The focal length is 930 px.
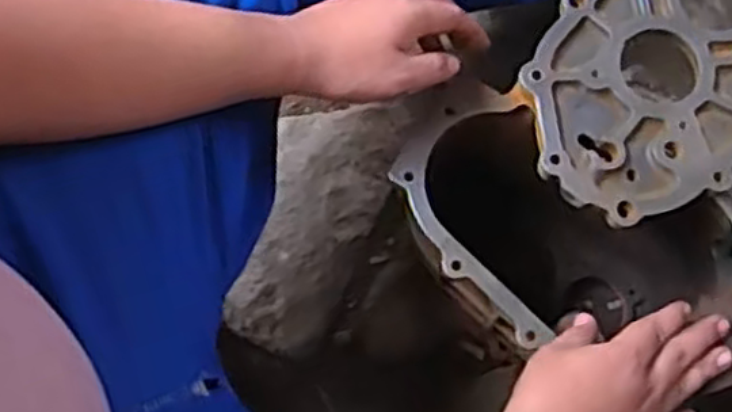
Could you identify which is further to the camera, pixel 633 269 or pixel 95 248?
pixel 633 269

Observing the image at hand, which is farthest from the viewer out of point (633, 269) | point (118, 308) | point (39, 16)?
point (633, 269)

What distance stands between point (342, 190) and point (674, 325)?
1.254ft

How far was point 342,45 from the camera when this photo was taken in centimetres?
60.1

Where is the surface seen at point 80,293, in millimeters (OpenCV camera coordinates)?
(-160, 49, 538)

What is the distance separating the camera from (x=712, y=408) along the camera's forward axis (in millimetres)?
859

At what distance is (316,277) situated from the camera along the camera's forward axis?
896 millimetres

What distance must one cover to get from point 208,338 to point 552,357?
0.703 ft

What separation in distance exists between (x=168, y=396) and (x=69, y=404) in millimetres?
120

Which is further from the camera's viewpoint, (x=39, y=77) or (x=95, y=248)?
(x=95, y=248)

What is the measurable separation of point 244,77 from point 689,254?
1.615 feet

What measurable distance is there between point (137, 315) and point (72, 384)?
117 mm

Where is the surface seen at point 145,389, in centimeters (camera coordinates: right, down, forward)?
(-12.2, 10.2, 53.3)

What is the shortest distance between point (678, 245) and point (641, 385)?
12.47 inches

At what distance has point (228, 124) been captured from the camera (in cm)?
62.4

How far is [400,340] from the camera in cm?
88.8

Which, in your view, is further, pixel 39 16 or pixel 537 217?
pixel 537 217

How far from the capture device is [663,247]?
865mm

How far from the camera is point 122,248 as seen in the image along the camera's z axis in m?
0.546

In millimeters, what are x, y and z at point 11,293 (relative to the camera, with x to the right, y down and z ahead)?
(-166, 41, 451)

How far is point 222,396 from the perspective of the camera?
0.555 m

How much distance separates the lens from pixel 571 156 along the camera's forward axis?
0.664 meters

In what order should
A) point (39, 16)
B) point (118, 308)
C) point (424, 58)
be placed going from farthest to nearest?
point (424, 58)
point (118, 308)
point (39, 16)
